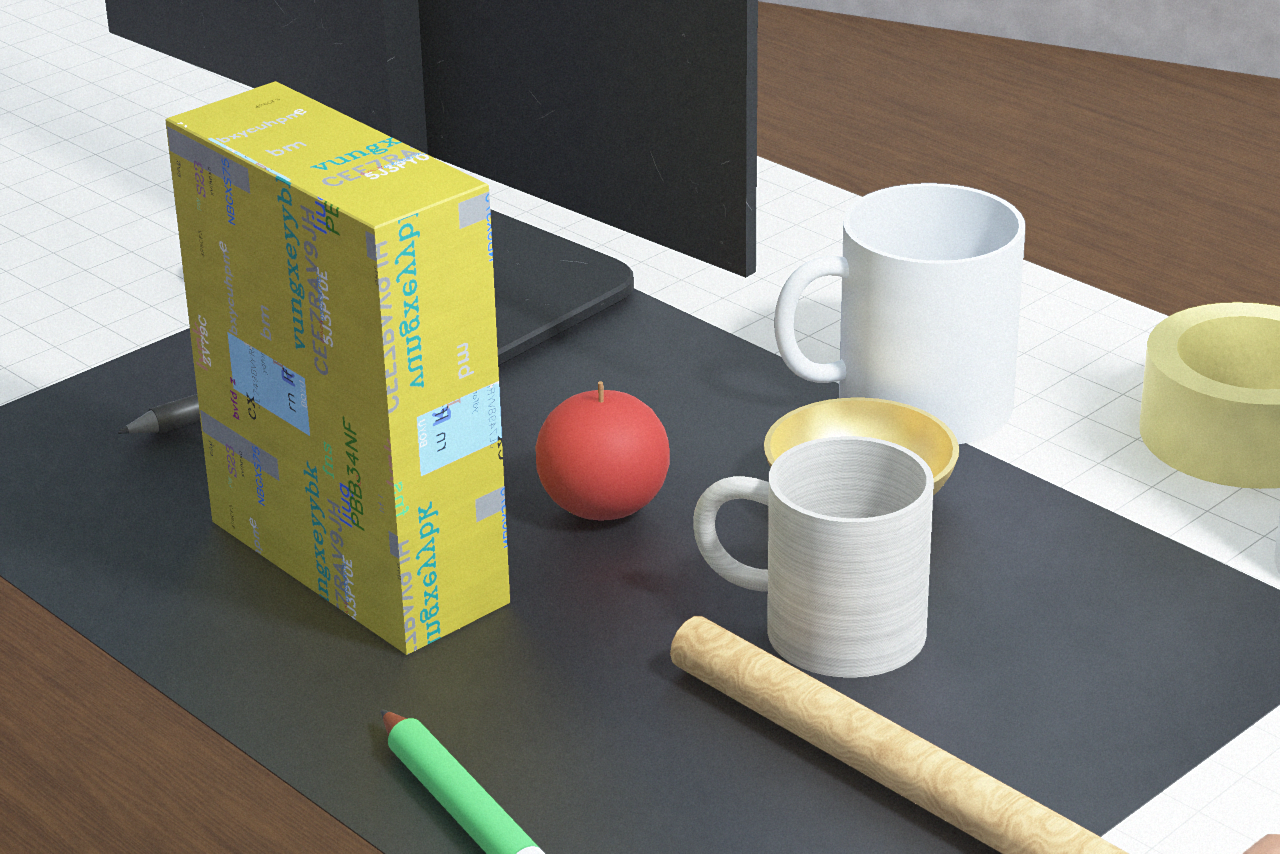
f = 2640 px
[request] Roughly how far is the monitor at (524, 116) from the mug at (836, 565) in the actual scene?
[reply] 0.4m.
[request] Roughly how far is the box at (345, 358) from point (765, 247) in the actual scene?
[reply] 0.5m.
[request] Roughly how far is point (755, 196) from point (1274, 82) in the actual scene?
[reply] 2.4m.
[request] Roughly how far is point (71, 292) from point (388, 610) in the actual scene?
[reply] 0.4m.
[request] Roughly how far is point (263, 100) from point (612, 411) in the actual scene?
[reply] 0.2m.
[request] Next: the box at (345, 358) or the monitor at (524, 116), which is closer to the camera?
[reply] The box.
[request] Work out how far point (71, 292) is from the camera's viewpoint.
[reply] 1.5m.
